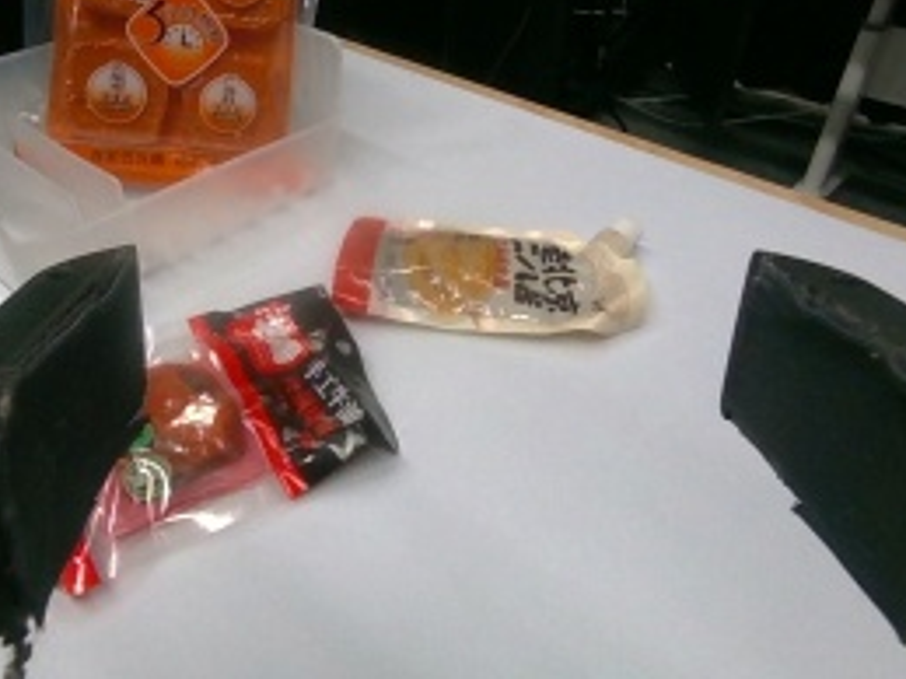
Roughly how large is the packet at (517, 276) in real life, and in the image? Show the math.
Physical size ≈ 16.3 cm
Edge pixels: (334, 274), (641, 279)
Size in pixels = √((641 - 334)² + (279 - 274)²) = 307 px
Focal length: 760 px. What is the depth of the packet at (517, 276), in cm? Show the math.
Distance from the camera = focal length × physical size / size in pixels = 760 × 16.3 / 307 = 40.4 cm
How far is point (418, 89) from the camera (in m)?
0.642
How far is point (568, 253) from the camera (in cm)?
42.7
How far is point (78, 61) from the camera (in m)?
0.461
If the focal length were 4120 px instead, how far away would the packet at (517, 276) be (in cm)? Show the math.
Distance from the camera = focal length × physical size / size in pixels = 4120 × 16.3 / 307 = 218.7 cm
